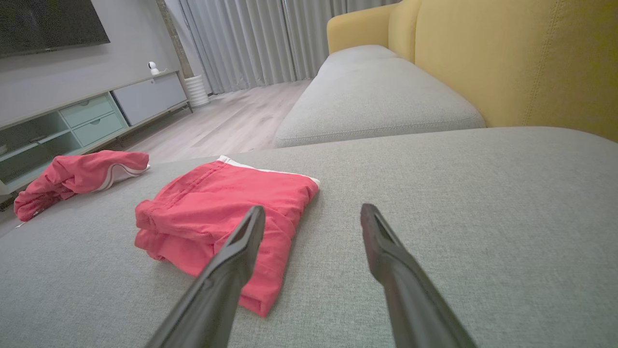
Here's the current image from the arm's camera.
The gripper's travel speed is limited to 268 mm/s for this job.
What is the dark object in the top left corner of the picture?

A wall-mounted screen

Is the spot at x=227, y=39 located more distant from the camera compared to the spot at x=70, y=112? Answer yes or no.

yes

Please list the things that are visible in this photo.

Two red cloth items, a grey and yellow sofa, a low cabinet, a wall-mounted screen, curtains and gripper fingers are visible.

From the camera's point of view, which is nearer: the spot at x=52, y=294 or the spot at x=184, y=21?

The spot at x=52, y=294 is in front.

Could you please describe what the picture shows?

The picture shows a living room seen from a gripper positioned over a grey sofa seat on which red fabric items with white trim are lying.

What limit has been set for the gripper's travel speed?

268 mm/s

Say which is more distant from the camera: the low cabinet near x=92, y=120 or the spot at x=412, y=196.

the low cabinet near x=92, y=120

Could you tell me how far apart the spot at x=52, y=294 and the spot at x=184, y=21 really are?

Just about 4.28m.

